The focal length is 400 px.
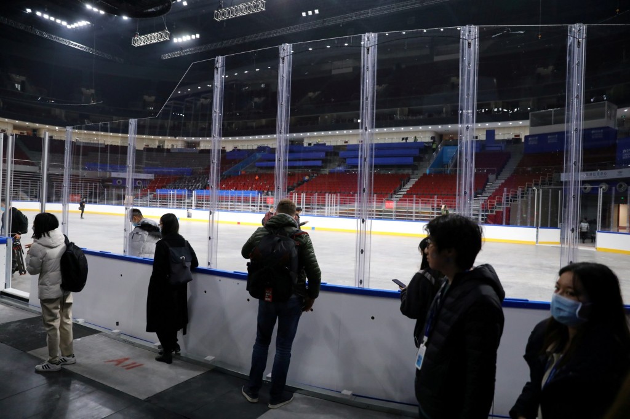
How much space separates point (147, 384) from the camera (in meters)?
2.82

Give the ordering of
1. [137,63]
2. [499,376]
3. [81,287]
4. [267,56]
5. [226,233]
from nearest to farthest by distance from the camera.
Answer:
1. [499,376]
2. [81,287]
3. [267,56]
4. [226,233]
5. [137,63]

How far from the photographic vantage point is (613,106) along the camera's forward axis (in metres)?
3.59

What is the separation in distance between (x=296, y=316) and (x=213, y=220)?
1739 mm

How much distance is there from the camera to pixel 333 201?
229 inches

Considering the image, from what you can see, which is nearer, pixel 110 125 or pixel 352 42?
pixel 352 42

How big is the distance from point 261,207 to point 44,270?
2314mm

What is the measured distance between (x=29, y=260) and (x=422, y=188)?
183 inches

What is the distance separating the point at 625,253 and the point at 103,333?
10.5 metres

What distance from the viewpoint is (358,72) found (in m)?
3.58

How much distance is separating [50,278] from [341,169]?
10.7ft

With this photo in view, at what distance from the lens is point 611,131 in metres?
3.58

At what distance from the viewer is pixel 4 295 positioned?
523 centimetres

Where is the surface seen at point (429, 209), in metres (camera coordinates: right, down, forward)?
(1.54, 0.00, 5.40)

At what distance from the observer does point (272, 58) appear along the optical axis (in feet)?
12.6

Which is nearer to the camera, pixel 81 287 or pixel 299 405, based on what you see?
pixel 299 405

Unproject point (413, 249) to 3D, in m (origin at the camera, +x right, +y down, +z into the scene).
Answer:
(2.14, 0.86, 8.67)

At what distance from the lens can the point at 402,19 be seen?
49.2ft

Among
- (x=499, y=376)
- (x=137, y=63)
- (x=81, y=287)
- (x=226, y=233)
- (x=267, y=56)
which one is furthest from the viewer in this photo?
(x=137, y=63)

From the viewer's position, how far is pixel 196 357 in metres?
3.32

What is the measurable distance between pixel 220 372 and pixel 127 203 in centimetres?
256

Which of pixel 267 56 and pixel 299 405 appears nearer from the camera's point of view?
pixel 299 405

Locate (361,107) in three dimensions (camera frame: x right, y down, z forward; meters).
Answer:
(0.39, -0.84, 3.32)
